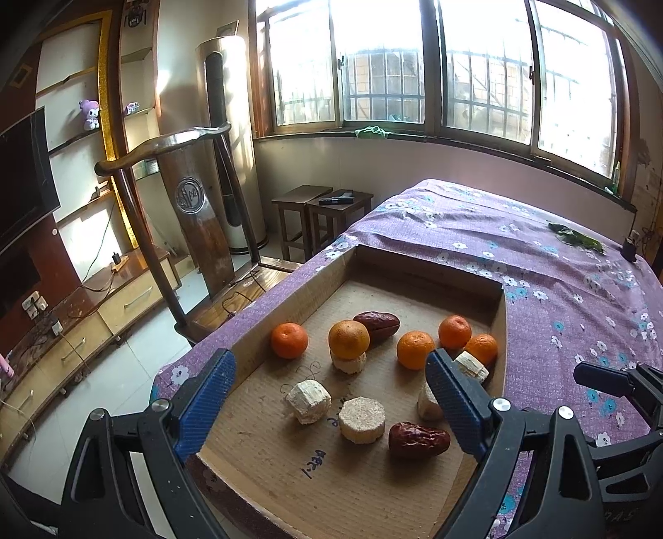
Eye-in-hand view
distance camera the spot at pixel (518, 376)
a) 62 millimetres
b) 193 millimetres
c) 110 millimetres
b) 193 millimetres
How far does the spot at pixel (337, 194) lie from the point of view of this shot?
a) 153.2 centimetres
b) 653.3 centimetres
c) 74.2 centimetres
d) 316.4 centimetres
a) 153.2 centimetres
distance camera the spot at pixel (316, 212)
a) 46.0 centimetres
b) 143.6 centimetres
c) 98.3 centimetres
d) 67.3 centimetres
b) 143.6 centimetres
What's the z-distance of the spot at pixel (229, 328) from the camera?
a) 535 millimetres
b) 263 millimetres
b) 263 millimetres
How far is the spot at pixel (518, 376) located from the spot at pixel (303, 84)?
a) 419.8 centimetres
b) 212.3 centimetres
b) 212.3 centimetres
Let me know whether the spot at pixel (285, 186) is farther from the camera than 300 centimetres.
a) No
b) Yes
a) No
